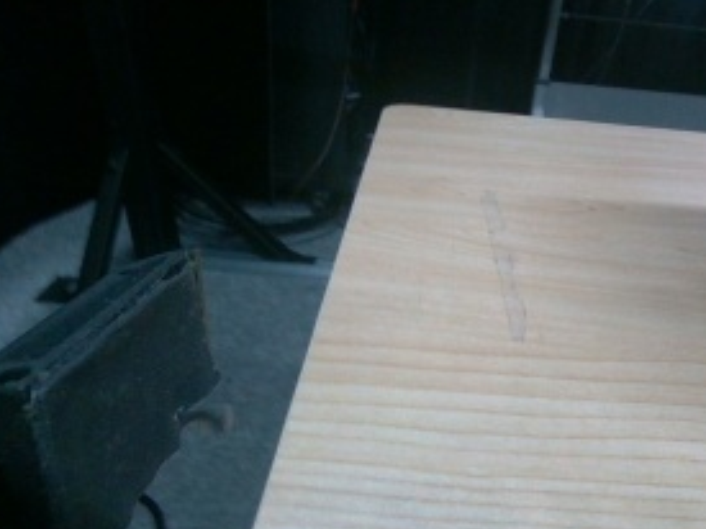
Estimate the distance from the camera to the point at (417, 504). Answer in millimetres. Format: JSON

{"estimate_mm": 154}

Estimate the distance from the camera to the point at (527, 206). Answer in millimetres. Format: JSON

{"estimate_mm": 326}

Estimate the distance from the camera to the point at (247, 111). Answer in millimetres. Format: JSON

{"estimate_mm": 1392}

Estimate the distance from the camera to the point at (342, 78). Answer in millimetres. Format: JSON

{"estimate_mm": 1330}

